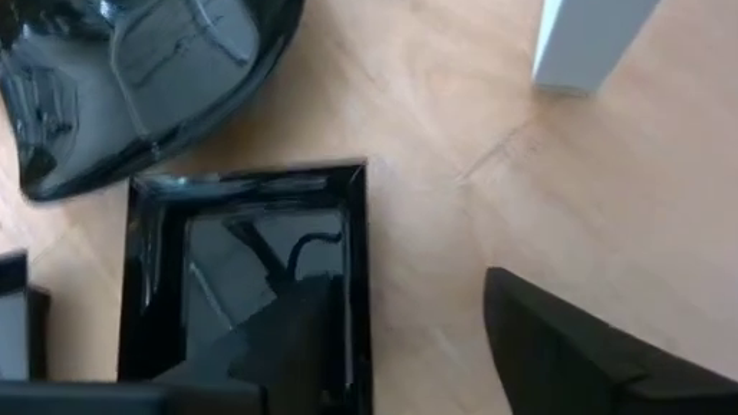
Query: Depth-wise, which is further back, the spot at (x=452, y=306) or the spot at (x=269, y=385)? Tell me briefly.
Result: The spot at (x=452, y=306), it's more distant.
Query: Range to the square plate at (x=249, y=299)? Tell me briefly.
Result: Depth: 0.114m.
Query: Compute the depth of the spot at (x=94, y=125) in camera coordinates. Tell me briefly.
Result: 0.112m from the camera.
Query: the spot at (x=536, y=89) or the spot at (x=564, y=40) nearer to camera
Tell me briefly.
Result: The spot at (x=564, y=40) is the nearer one.
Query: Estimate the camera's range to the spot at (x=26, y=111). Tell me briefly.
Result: Estimated at 0.117m.
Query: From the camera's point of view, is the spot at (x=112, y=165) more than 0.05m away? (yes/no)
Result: Yes
